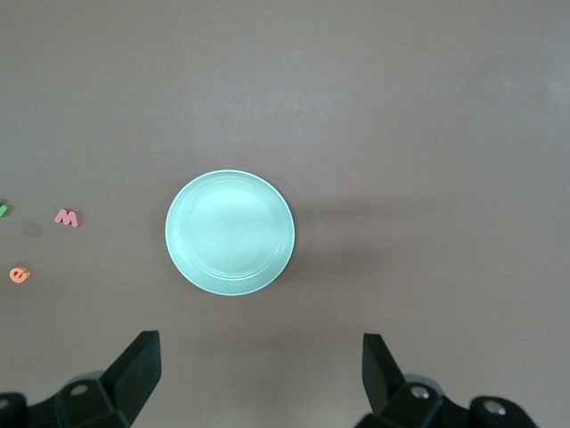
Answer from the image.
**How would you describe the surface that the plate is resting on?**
Plain, smooth and grey

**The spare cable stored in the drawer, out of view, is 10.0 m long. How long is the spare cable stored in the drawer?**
10.0 m

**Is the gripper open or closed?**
The gripper is open, with its two fingers wide apart.

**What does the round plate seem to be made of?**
The plate seems to be made of plastic.

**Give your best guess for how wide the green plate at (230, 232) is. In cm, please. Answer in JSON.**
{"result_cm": 20}

